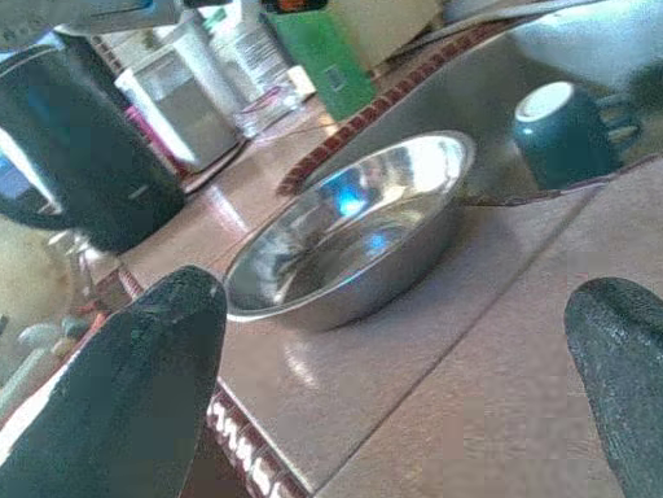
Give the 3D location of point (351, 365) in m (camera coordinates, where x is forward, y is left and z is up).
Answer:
(0.200, -0.008, -0.045)

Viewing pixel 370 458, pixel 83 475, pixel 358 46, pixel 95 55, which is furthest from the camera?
pixel 95 55

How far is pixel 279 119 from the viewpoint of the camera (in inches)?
31.19

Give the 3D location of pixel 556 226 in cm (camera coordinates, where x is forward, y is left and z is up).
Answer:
(19.4, -8.5, 0.9)

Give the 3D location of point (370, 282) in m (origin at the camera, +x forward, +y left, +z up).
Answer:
(0.202, -0.015, -0.013)

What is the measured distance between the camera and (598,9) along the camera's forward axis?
1.510ft

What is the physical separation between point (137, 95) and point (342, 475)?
851 millimetres

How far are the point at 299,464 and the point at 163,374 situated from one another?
0.372 ft

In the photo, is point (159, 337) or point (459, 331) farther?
point (459, 331)

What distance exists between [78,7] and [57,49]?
1.808 feet

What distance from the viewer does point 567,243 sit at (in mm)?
182

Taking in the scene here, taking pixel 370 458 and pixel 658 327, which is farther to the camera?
pixel 370 458

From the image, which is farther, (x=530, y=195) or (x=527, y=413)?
(x=530, y=195)

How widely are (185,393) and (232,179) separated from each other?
62.4 centimetres

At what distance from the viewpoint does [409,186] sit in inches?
11.48

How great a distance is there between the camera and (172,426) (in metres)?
0.07

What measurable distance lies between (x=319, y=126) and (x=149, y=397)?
600 mm

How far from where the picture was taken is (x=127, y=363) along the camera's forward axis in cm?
6.6

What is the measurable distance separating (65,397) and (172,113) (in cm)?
88.8

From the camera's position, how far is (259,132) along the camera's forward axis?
0.82 m

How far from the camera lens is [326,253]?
0.30 m

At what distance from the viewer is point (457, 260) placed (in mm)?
216

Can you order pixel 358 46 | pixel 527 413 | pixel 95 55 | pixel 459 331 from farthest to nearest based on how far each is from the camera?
pixel 95 55 → pixel 358 46 → pixel 459 331 → pixel 527 413
